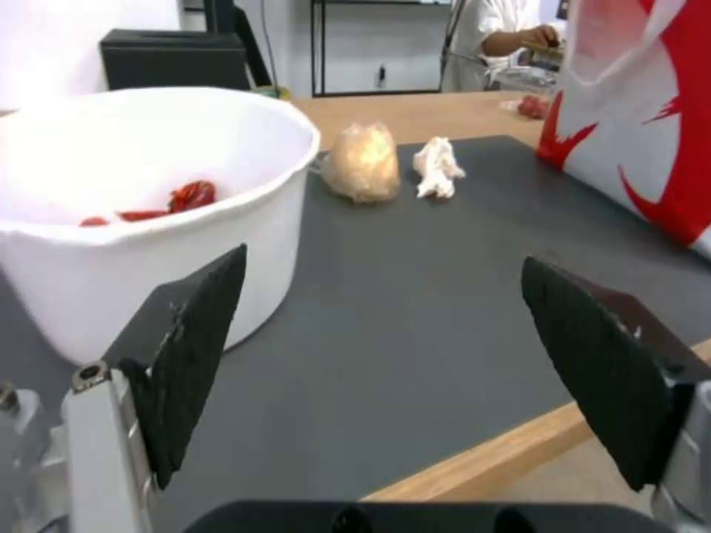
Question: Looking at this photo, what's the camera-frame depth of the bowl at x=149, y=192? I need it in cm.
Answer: 33.7

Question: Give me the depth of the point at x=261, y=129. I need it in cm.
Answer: 33.2

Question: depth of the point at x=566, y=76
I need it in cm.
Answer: 47.6

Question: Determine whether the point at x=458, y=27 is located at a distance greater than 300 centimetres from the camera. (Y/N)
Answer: N

